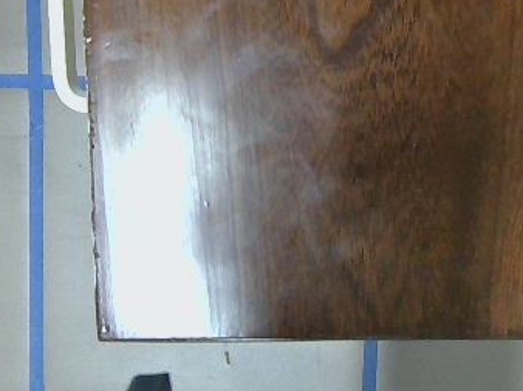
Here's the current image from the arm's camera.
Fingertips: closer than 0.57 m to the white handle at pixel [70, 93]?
Yes.

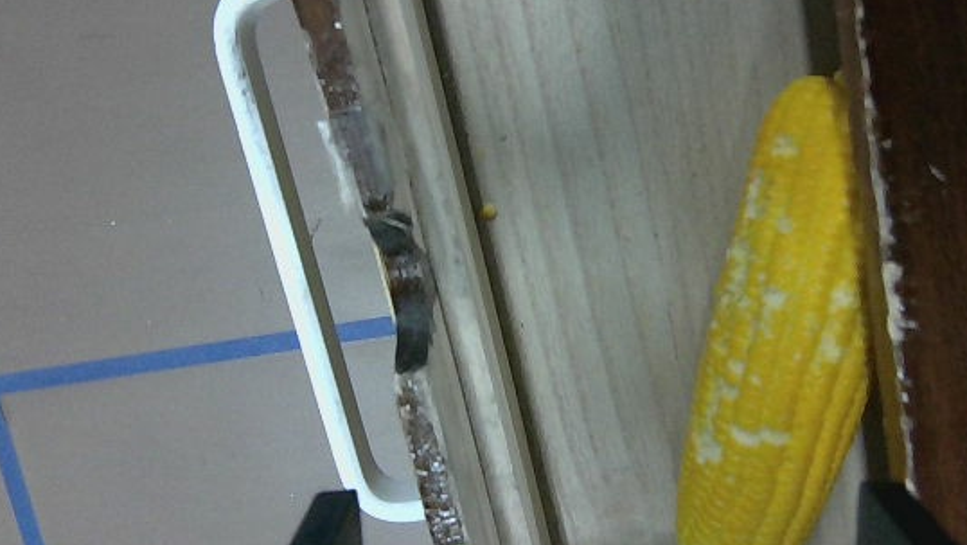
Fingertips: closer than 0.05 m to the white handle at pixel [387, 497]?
No.

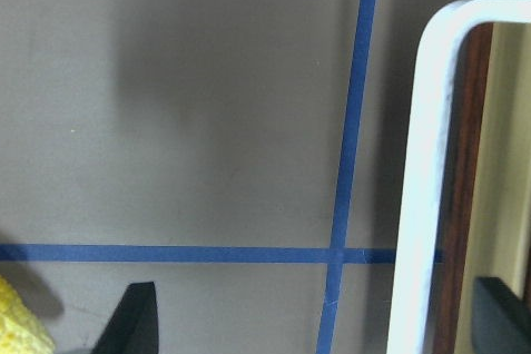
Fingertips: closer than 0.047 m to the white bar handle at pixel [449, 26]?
No.

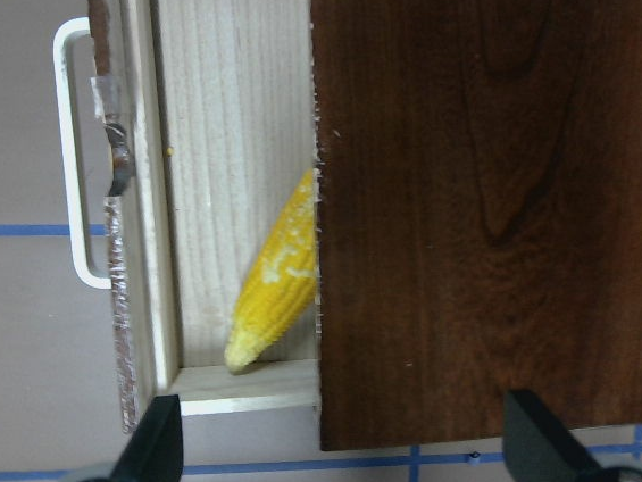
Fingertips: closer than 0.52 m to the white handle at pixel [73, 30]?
Yes.

